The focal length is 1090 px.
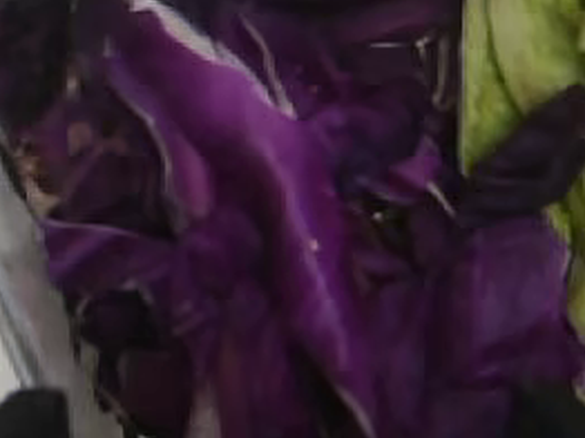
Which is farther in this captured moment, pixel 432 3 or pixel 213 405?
pixel 432 3

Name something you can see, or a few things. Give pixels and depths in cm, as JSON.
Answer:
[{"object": "cabbage", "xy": [284, 264], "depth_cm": 19.5}]

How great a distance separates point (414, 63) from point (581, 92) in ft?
0.109

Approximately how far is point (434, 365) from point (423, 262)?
0.78 inches

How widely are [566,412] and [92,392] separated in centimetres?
13.4

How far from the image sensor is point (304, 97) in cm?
20.6

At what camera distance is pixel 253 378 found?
20.0cm

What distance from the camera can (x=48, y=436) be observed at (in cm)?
10.8

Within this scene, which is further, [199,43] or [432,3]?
[432,3]

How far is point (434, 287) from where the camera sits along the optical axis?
208 millimetres

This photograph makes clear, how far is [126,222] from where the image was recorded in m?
0.206

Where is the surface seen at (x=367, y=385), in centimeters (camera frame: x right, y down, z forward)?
(1.3, 2.9, 18.9)

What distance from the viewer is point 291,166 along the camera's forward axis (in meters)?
0.195

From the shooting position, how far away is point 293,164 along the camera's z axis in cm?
19.5

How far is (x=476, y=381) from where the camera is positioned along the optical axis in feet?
0.677

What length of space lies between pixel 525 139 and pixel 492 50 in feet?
0.064

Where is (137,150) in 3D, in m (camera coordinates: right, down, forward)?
(-0.029, -0.013, 0.204)

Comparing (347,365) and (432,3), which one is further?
(432,3)
